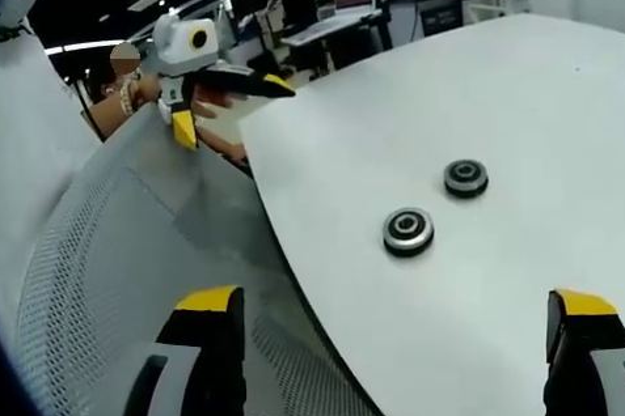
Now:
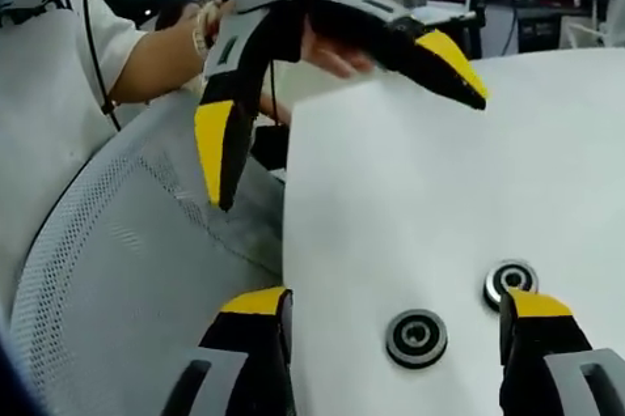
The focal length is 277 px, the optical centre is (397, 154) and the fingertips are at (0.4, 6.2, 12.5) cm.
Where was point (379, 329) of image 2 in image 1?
[373, 240]
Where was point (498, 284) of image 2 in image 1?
[454, 174]
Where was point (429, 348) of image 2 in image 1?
[420, 230]
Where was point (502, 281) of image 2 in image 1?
[456, 172]
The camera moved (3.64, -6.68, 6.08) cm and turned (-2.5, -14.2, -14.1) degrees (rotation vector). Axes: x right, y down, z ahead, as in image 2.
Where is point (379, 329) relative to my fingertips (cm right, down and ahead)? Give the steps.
Match in image 1: (373, 240)
Lens distortion: too large to triangulate
Estimated depth ≈ 18.3 cm
Right of the camera ≈ -1.4 cm
Down from the camera ≈ 13.5 cm
From the fingertips = (right, down, depth) − fingertips = (-1.4, 13.5, 18.3) − (0.4, 6.2, 12.5) = (-1.8, 7.3, 5.8) cm
Between the fingers? no
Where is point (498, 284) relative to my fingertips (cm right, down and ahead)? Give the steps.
Match in image 1: (454, 174)
Lens distortion: too large to triangulate
Estimated depth ≈ 18.0 cm
Right of the camera ≈ 7.5 cm
Down from the camera ≈ 9.7 cm
From the fingertips = (right, down, depth) − fingertips = (7.5, 9.7, 18.0) − (0.4, 6.2, 12.5) = (7.1, 3.5, 5.5) cm
Between the fingers? no
